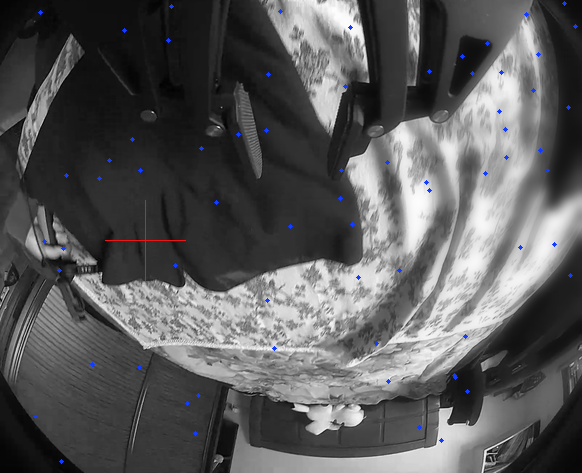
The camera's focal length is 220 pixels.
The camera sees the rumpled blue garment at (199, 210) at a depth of 8.8 inches.
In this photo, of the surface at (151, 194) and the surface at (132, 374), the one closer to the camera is the surface at (151, 194).
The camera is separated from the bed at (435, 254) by 9.1 inches.
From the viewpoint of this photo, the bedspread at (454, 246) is 8.6 inches away.
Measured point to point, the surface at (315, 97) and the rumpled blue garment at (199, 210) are 6.3 inches apart.
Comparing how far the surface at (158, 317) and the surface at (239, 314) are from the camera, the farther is the surface at (158, 317).
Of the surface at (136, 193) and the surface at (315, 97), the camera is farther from the surface at (136, 193).
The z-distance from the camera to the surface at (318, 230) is 8.8 inches.
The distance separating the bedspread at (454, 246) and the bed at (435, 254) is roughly 1.0 inches.
